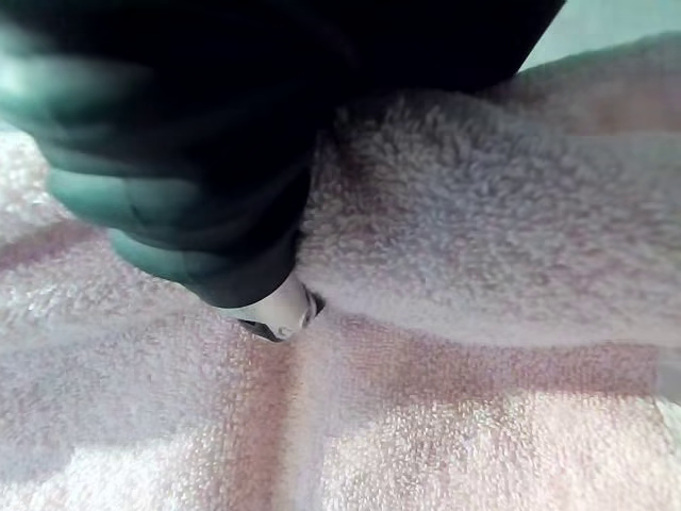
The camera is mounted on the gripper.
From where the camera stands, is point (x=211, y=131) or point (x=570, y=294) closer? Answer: point (x=211, y=131)
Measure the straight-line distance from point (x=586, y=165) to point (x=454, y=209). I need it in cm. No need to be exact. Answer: 3cm
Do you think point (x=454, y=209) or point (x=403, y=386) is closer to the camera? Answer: point (x=454, y=209)
